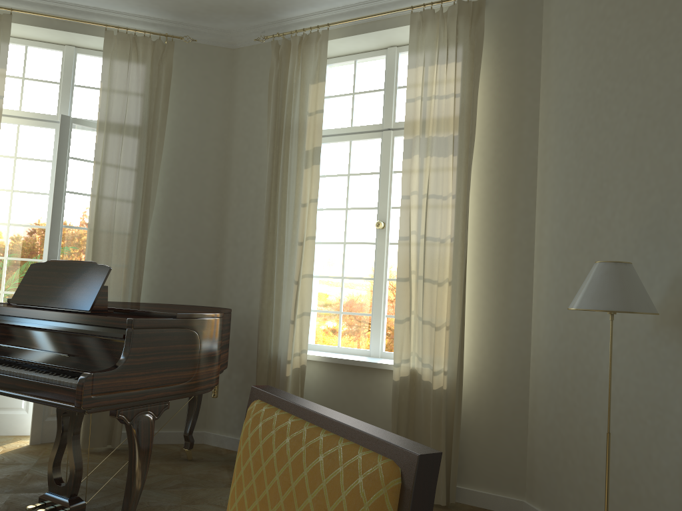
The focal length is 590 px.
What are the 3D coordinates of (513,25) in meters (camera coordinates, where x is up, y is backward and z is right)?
(1.59, -4.07, 1.19)

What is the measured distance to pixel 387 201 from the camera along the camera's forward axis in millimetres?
4739

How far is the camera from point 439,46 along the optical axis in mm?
4134

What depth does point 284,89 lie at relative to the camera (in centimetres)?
480

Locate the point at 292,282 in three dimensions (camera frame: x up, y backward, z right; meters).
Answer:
(-0.21, -4.50, -0.37)

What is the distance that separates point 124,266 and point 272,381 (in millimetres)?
1557

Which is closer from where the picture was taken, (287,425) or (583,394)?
(287,425)

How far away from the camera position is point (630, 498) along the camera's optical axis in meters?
2.92

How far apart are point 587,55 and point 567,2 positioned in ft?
1.58

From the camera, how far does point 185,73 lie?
5.19 m

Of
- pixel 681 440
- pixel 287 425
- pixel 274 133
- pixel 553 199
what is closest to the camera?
pixel 287 425

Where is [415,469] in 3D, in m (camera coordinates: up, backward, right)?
(-0.32, -0.89, 0.11)

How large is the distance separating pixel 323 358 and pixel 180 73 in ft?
9.15

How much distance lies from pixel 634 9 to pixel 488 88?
1.12m

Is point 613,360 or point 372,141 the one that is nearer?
point 613,360

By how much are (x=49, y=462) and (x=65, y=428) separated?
0.22 meters

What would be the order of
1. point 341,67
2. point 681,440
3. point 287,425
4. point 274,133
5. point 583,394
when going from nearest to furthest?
1. point 287,425
2. point 681,440
3. point 583,394
4. point 274,133
5. point 341,67

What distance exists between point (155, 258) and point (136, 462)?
244 centimetres

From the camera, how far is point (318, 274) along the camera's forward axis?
503cm

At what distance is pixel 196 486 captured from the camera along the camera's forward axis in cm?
396

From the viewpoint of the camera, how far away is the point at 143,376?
114 inches

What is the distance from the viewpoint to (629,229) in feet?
10.0

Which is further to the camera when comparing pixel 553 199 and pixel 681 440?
pixel 553 199
